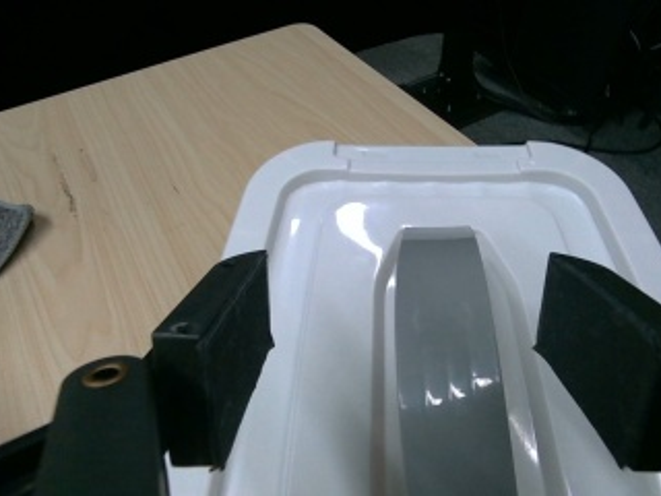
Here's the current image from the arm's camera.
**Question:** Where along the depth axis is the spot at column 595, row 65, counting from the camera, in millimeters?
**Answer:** 1351 mm.

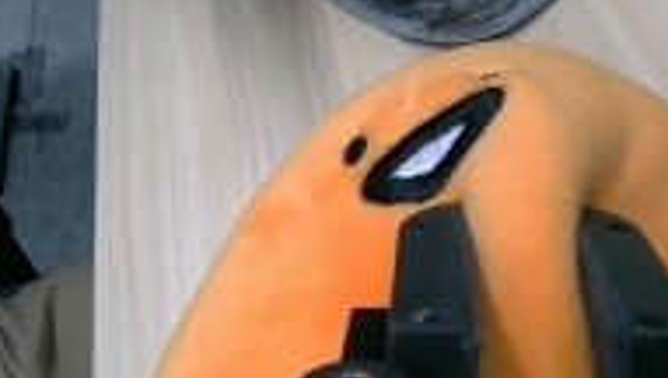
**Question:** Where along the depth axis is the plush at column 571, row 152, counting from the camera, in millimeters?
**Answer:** 109 mm.

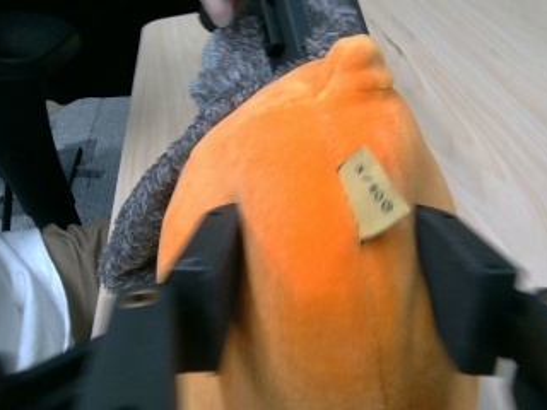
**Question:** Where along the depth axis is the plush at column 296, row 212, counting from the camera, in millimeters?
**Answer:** 87 mm.

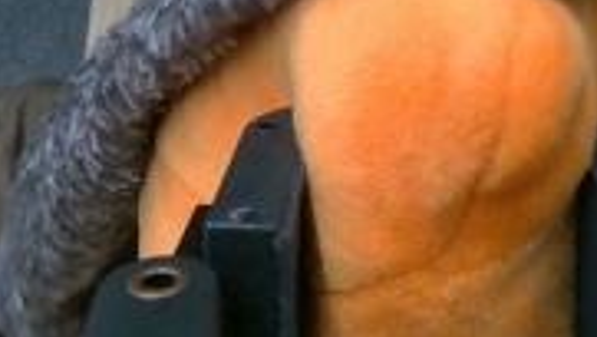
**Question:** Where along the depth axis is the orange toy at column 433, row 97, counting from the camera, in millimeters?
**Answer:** 72 mm.

